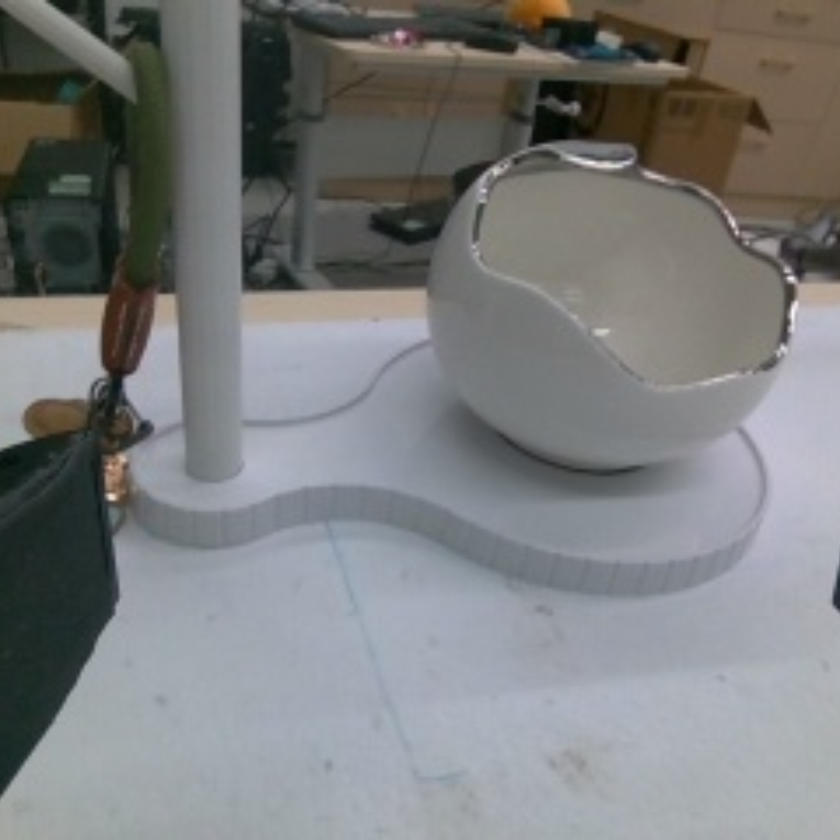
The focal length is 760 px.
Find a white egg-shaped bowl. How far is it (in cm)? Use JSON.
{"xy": [614, 309], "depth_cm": 33.3}
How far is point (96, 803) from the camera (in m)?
0.181
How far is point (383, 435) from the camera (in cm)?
30.0
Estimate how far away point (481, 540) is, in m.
0.262
